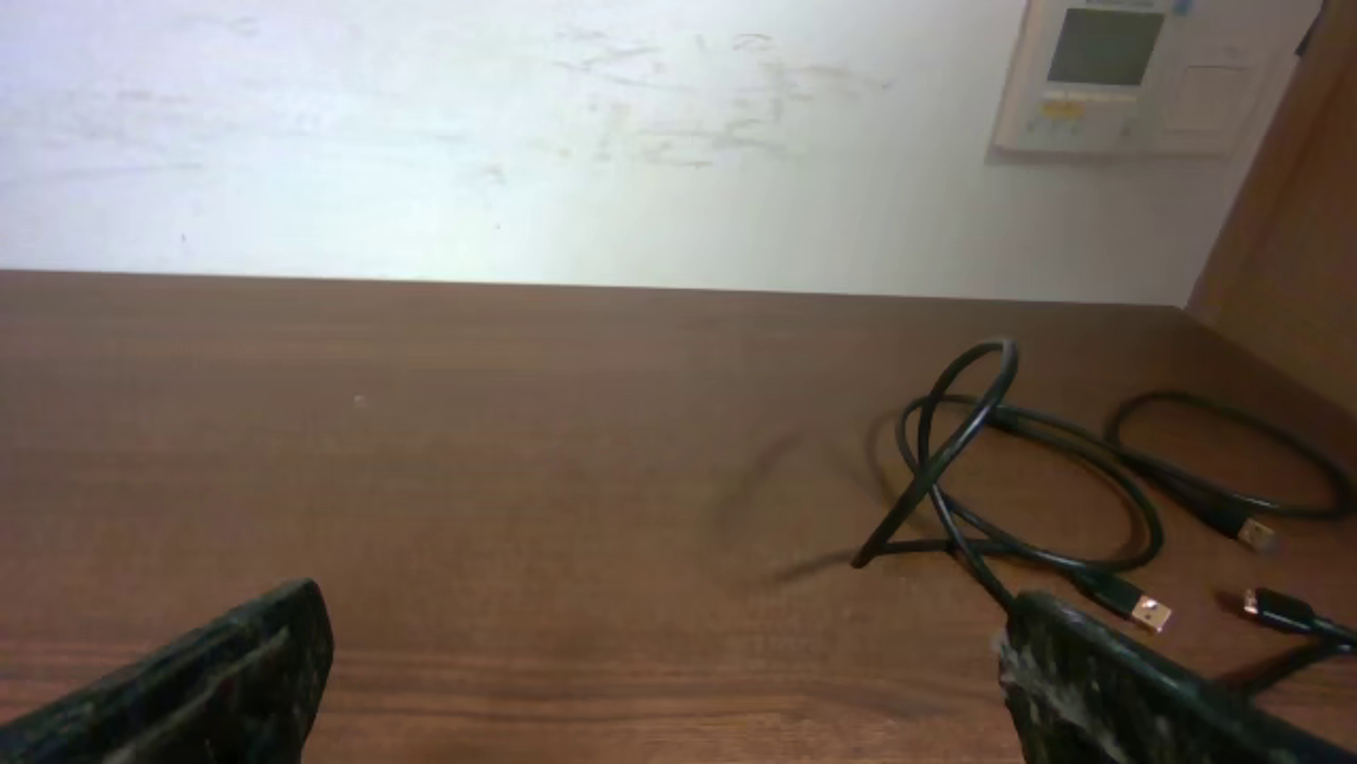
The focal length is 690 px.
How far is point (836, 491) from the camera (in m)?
0.39
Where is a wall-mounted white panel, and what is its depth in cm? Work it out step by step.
Position in the image: (1124, 77)
Endpoints: (1010, 77), (1269, 77)
Size in pixels = 1269 − 1010 = 259 px
Real size ≈ 21.9 cm
Depth = focal length × real size / size in pixels = 690 × 21.9 / 259 = 58.3 cm
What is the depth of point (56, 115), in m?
0.53
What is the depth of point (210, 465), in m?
0.38
